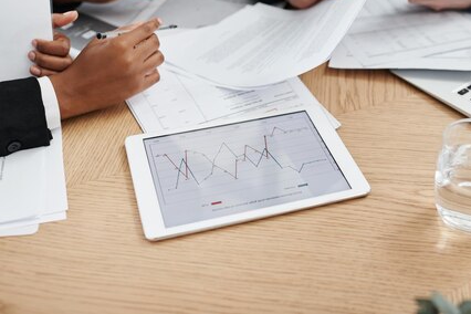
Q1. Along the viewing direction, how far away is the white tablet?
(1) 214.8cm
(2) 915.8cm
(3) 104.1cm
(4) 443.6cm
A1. 3

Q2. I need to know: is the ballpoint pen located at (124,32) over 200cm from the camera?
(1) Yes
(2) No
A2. 2

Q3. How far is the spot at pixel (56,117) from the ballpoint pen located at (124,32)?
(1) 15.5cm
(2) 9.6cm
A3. 1

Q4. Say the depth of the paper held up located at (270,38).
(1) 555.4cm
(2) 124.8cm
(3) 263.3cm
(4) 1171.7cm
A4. 2

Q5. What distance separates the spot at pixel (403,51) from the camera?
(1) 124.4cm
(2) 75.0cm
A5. 1

